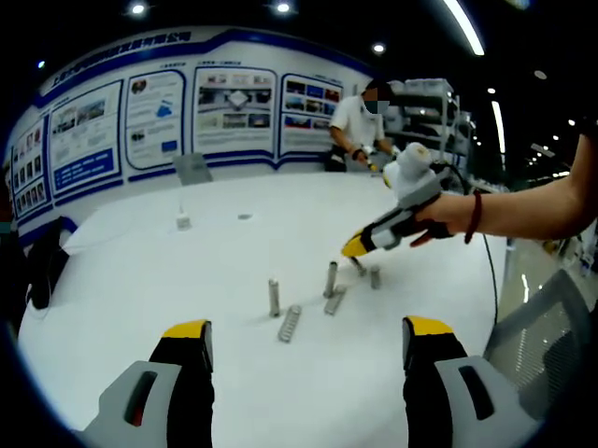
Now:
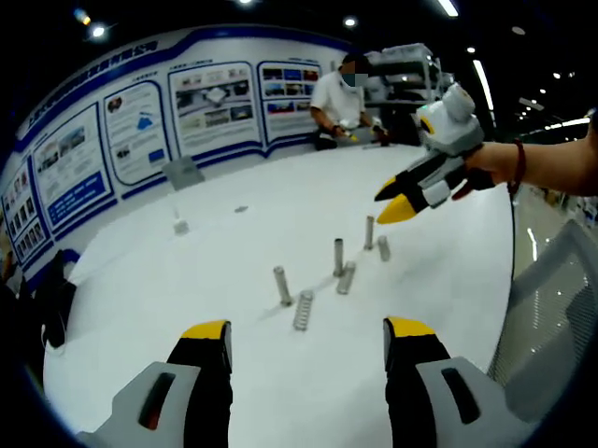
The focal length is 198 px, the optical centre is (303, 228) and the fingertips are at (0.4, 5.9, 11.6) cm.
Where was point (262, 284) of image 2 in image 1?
[254, 292]
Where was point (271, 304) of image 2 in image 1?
[259, 313]
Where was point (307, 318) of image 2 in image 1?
[292, 331]
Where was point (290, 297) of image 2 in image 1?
[279, 309]
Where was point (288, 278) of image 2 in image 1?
[280, 291]
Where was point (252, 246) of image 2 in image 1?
[250, 255]
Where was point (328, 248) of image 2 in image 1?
[323, 269]
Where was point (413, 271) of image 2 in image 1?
[400, 302]
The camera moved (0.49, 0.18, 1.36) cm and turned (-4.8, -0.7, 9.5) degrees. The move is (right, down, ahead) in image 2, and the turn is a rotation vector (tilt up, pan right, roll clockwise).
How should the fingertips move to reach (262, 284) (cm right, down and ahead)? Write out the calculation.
Match in image 1: (254, 292)
Lens distortion: small
Without the rotation = (254, 292) rotated by (4.8, 0.7, -9.5) degrees = (267, 281)
Disparity in x = 267 - 262 = 5 px, too small to triangulate
Estimated depth ≈ 27.4 cm
Right of the camera ≈ -5.9 cm
Down from the camera ≈ 8.0 cm
From the fingertips = (right, down, depth) - fingertips = (-5.9, 8.0, 27.4) - (0.4, 5.9, 11.6) = (-6.3, 2.1, 15.8) cm
Between the fingers? no
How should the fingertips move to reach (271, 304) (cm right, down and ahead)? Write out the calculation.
Match in image 1: (259, 313)
Lens distortion: small
Without the rotation = (259, 313) rotated by (4.8, 0.7, -9.5) degrees = (276, 300)
Disparity in x = 276 - 271 = 5 px, too small to triangulate
Estimated depth ≈ 23.9 cm
Right of the camera ≈ -4.1 cm
Down from the camera ≈ 9.8 cm
From the fingertips = (right, down, depth) - fingertips = (-4.1, 9.8, 23.9) - (0.4, 5.9, 11.6) = (-4.5, 3.9, 12.3) cm
Between the fingers? no
